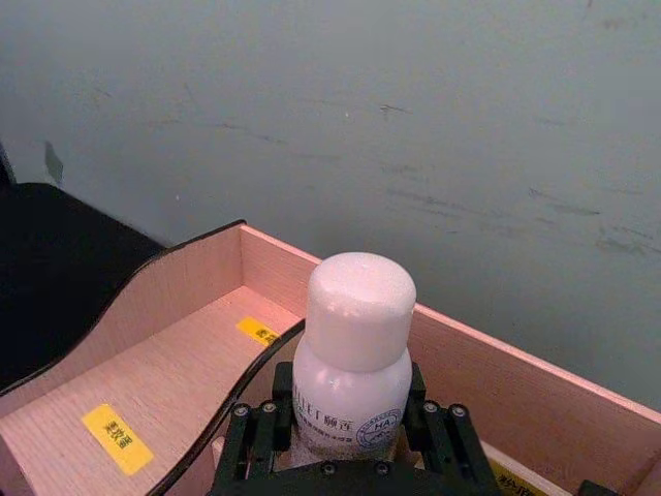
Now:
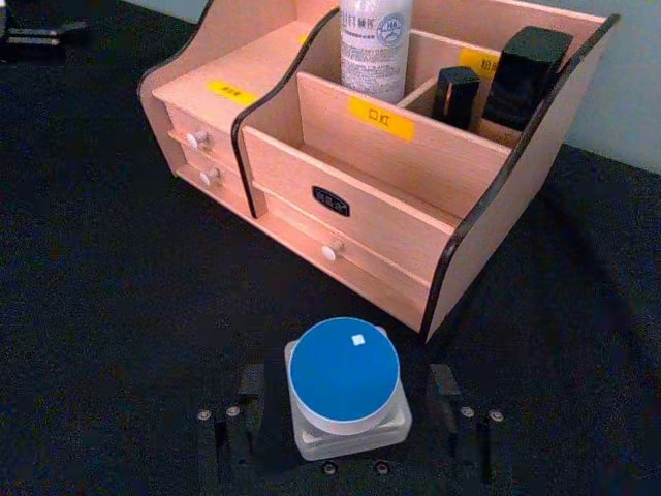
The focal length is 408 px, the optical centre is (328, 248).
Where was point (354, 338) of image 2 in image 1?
out of view
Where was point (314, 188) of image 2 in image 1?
out of view
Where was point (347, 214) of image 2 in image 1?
out of view
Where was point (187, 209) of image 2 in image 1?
out of view
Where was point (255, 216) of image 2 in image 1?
out of view
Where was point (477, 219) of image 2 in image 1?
out of view
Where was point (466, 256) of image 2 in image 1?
out of view
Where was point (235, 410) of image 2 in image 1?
on the gripper
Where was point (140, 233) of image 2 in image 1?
out of view
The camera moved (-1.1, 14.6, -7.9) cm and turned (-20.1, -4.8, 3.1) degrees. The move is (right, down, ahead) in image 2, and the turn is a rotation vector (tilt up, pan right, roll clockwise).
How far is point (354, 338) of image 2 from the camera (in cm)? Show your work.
Match in image 1: out of view, so can't triangulate
Estimated depth ≈ 20.5 cm
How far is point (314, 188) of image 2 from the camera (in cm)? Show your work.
Match in image 1: out of view, so can't triangulate
Estimated depth ≈ 25.8 cm
